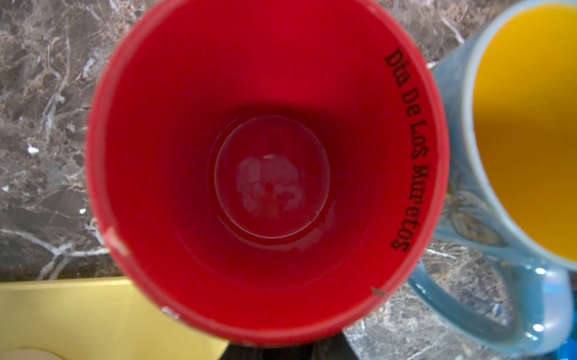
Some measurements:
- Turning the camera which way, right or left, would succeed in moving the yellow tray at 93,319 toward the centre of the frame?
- left
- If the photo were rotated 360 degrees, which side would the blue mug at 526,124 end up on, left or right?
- right
